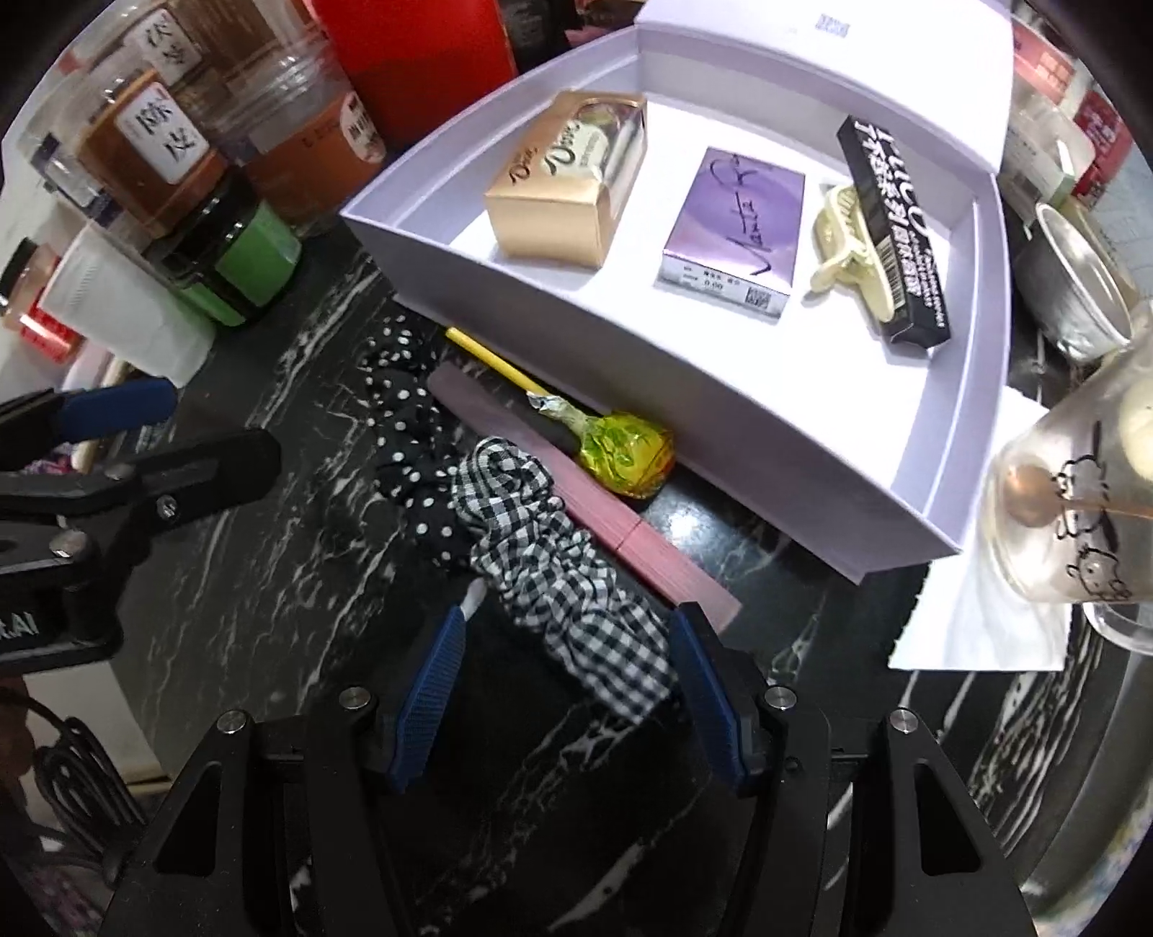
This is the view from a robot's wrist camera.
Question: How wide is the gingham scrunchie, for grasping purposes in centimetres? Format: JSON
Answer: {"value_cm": 3.2}

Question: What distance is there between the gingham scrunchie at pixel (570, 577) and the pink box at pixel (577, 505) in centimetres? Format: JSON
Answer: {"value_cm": 2.4}

